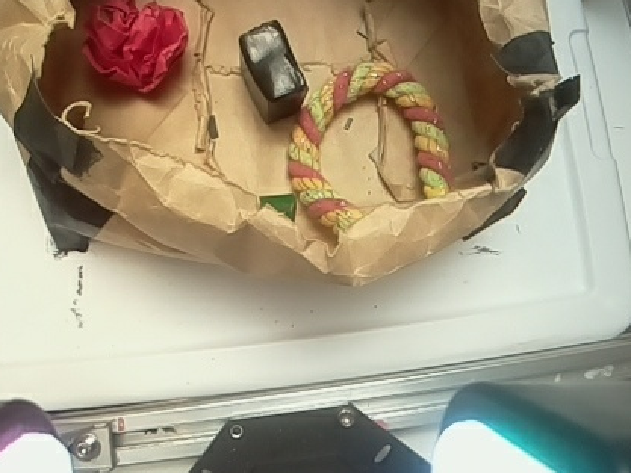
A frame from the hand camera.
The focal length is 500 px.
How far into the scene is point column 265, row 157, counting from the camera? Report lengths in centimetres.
approximately 29.7 cm
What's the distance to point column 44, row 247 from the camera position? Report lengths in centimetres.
approximately 28.2 cm
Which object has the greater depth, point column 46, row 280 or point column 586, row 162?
point column 586, row 162
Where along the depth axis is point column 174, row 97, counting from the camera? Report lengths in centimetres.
approximately 29.4 cm
